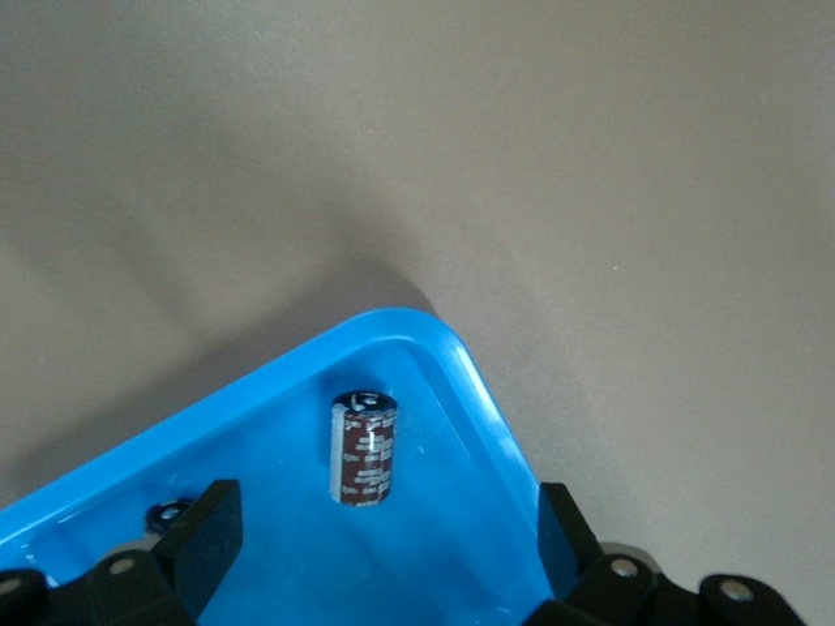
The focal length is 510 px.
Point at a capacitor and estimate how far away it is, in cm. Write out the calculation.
Pixel: (363, 447)
Endpoints: (361, 507), (365, 392)
Apparent size = √((365 - 361)² + (507 - 392)²) = 115 px
True size ≈ 5.1 cm
Depth = focal length × true size / apparent size = 510 × 5.1 / 115 = 22.6 cm
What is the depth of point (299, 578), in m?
0.268
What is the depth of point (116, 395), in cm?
23.7
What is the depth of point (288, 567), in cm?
26.6
